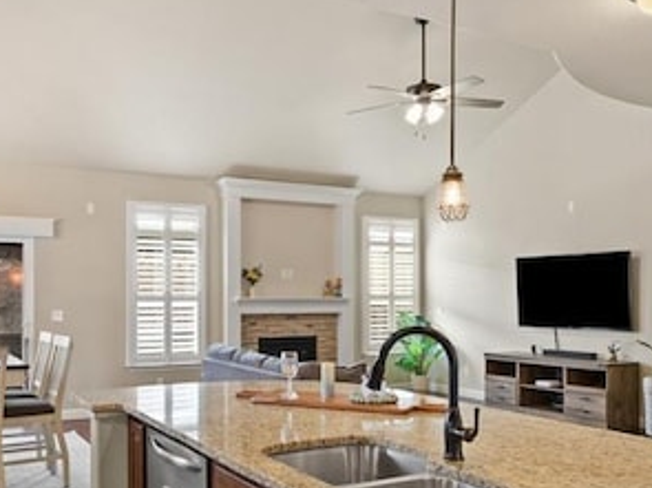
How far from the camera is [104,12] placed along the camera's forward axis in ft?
17.4

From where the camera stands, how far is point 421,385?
859cm

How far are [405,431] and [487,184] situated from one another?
6569mm

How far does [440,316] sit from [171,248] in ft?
12.2

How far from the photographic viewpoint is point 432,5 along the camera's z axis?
345 cm

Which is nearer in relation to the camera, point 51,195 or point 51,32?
point 51,32

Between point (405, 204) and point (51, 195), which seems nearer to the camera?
point (51, 195)

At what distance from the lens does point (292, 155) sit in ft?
25.9

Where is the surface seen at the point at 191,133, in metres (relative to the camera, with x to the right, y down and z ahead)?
(-1.43, -1.14, 6.99)

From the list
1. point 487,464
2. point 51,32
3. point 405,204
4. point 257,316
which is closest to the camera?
point 487,464

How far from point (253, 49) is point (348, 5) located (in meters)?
0.91

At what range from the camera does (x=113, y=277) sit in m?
7.15

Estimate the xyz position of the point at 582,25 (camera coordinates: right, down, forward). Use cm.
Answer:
(131, -112, 376)

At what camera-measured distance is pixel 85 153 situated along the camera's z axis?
6831 millimetres

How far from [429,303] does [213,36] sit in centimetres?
492

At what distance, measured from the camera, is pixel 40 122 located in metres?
6.28

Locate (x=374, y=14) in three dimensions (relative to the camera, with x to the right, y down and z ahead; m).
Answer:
(0.38, -1.94, 5.99)

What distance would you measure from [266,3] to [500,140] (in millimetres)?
3716

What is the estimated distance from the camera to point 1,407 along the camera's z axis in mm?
3747

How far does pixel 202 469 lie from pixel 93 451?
33.9 inches

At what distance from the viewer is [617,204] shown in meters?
6.96

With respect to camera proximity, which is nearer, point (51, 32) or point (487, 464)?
point (487, 464)

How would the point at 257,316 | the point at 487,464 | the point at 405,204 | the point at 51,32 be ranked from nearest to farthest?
the point at 487,464
the point at 51,32
the point at 257,316
the point at 405,204
